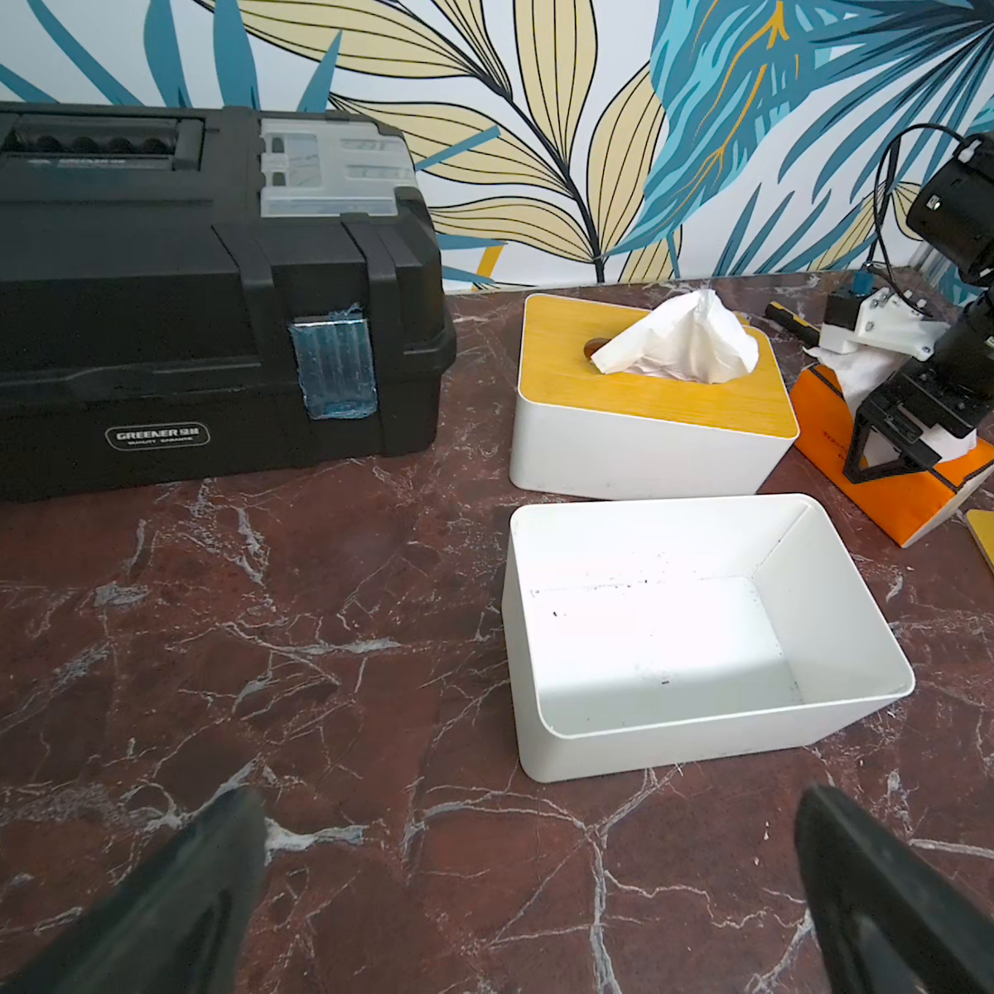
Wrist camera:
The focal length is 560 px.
The side of the gripper that the tissue box at (625, 436) is on is the right.
The lateral offset of the toolbox at (51, 298) from the gripper fingertips is twenty-five centimetres left.
The distance from the camera to the tissue box at (625, 436) is forty-one centimetres.
The distance from the camera to the toolbox at (51, 298) is thirty centimetres.
